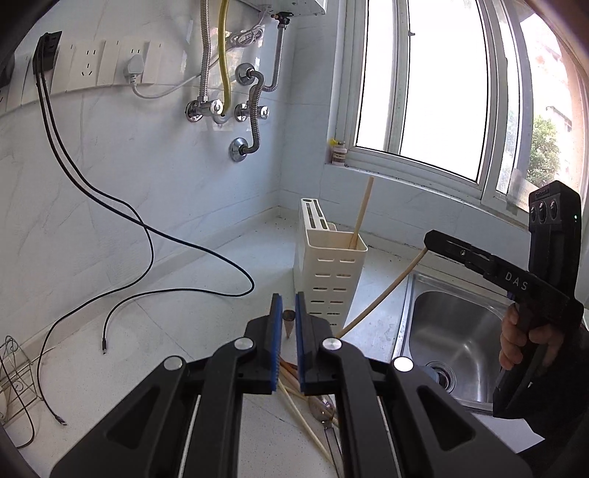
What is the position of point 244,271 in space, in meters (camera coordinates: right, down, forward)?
(-0.104, 0.056, 0.498)

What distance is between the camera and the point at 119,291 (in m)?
0.347

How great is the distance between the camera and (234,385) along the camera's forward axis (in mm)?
60

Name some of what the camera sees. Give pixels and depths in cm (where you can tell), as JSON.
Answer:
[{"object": "pale chopstick", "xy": [383, 296]}, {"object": "dark brown chopstick", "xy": [287, 322]}, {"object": "tabletop", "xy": [154, 331], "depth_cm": 31.3}]

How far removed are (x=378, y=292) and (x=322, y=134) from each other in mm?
481

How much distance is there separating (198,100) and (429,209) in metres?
0.631

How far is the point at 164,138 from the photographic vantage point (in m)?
0.345

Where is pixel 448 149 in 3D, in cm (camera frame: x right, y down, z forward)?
(50.0, -30.9, 54.3)

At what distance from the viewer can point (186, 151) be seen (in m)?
0.402

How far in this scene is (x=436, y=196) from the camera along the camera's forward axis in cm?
52.5

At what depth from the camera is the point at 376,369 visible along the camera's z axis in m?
0.071

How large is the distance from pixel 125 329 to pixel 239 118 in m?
0.527

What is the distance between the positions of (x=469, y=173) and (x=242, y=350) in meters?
0.789

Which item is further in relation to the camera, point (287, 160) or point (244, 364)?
point (287, 160)

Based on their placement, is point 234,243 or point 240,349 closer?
point 240,349

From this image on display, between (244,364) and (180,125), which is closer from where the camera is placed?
(244,364)

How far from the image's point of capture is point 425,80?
483 millimetres

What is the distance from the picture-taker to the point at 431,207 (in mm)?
543
